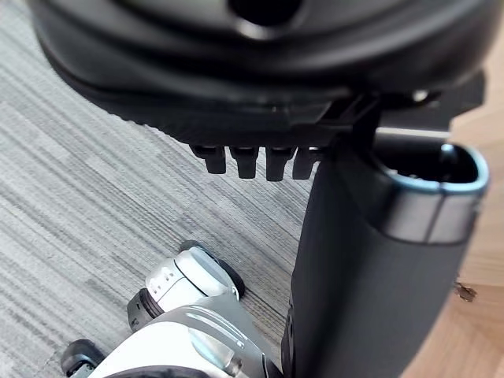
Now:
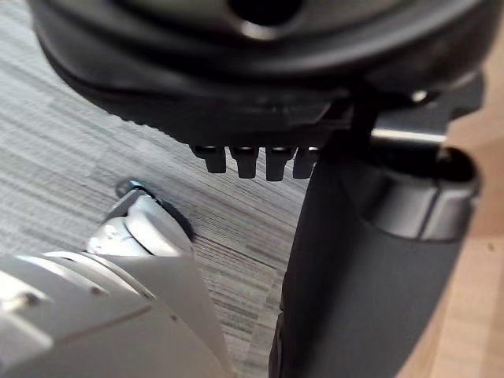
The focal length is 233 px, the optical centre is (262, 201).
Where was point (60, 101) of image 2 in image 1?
[168, 153]
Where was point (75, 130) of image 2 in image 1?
[175, 179]
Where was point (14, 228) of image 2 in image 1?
[104, 253]
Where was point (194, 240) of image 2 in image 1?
[246, 296]
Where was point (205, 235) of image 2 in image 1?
[256, 293]
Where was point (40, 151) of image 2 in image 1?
[143, 191]
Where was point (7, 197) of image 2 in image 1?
[106, 225]
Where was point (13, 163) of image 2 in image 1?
[119, 197]
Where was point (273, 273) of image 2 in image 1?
hidden
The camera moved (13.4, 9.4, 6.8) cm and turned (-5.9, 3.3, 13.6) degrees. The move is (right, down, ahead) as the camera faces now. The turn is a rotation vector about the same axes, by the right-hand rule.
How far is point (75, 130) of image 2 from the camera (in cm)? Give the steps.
In image 1: (175, 179)
Lens distortion: small
With the camera's turn undone = (175, 179) rotated by (5.9, -3.3, -13.6) degrees = (153, 177)
Shift in x = 153 - 75 = 78 px
Pixels from centre = 153 - 262 = -109 px
Depth = (focal length * move right - pixels from centre * move ahead) / shift = (233 * 13.4 - (-109) * 6.8) / 78 = (3122.2 - (-741.2)) / 78 = 3863.4 / 78 = 49.5 cm
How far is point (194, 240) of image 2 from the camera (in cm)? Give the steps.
In image 1: (246, 296)
Lens distortion: small
With the camera's turn undone = (246, 296) rotated by (5.9, -3.3, -13.6) degrees = (253, 272)
Shift in x = 253 - 194 = 59 px
Pixels from centre = 253 - 262 = -9 px
Depth = (focal length * move right - pixels from centre * move ahead) / shift = (233 * 13.4 - (-9) * 6.8) / 59 = (3122.2 - (-61.2)) / 59 = 3183.4 / 59 = 54.0 cm
